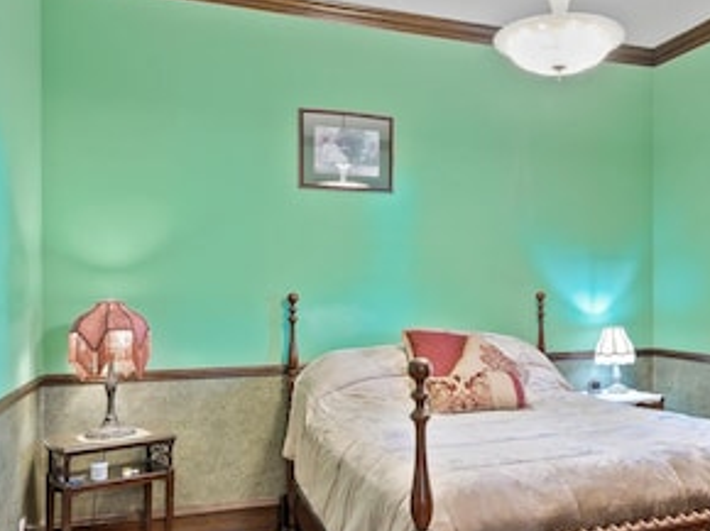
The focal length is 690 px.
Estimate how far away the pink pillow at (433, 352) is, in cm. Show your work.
Edges: (403, 338), (469, 338)
True size ≈ 34.9 cm
Apparent size = 469 − 403 = 66 px
Distance from the camera = focal length × true size / apparent size = 690 × 34.9 / 66 = 364.9 cm
